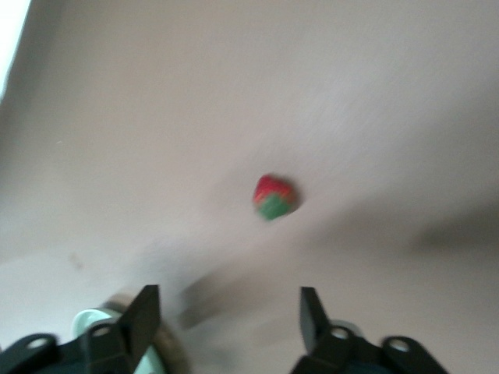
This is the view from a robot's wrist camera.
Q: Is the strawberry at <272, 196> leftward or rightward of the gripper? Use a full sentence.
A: Relative to the gripper, the strawberry at <272, 196> is on the right.
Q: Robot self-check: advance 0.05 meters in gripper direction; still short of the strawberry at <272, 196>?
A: Yes.
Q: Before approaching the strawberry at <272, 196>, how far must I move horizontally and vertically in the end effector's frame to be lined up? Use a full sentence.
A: The alignment correction needed for the strawberry at <272, 196> in the gripper's own frame is 0.030 meters to the right and 0.041 meters up.
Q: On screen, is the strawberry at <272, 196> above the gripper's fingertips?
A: Yes.
